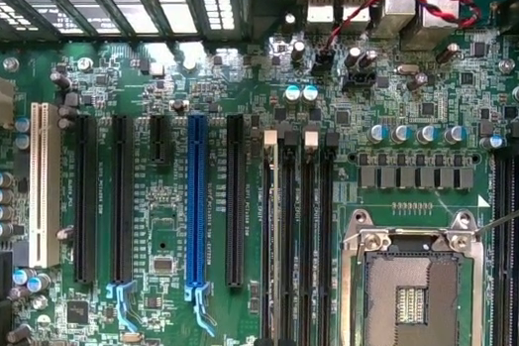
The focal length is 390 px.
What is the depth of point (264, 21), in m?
0.212
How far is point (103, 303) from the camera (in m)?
0.215
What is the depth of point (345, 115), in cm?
21.1
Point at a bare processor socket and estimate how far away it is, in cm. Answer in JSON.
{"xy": [415, 299], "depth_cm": 20.9}
